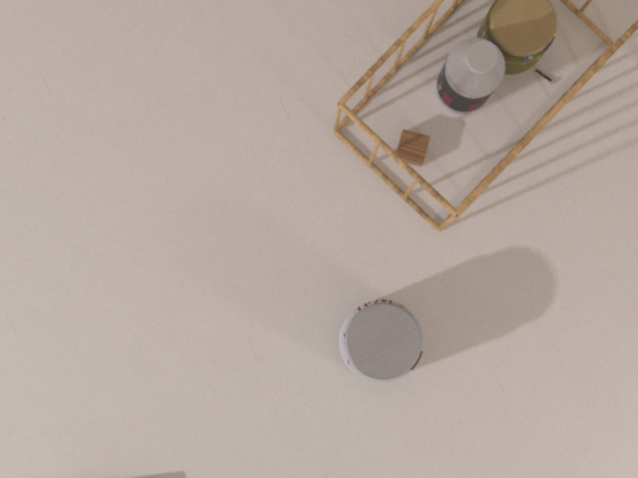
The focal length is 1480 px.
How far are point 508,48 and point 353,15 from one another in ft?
0.627

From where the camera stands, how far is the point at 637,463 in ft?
5.055

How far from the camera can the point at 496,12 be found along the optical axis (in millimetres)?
1469

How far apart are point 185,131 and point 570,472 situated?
0.539m

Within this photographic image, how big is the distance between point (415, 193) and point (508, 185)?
0.327 feet

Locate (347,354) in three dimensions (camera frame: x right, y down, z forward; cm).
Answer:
(2.8, 11.3, 144.2)

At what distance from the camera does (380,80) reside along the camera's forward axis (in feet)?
5.126

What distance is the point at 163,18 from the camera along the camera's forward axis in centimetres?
156.9

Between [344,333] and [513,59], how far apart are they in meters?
0.324

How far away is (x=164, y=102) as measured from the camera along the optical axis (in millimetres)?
1562

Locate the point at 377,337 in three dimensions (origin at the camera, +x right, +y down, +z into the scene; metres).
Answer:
(0.057, 0.096, 1.442)

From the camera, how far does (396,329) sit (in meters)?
1.443

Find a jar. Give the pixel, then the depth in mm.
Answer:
[519,31], 1468 mm

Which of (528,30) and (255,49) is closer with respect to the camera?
(528,30)

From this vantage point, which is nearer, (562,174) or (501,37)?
(501,37)

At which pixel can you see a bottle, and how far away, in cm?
[470,76], 142.4 cm

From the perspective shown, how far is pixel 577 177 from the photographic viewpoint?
1.562 meters

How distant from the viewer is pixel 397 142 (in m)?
1.562
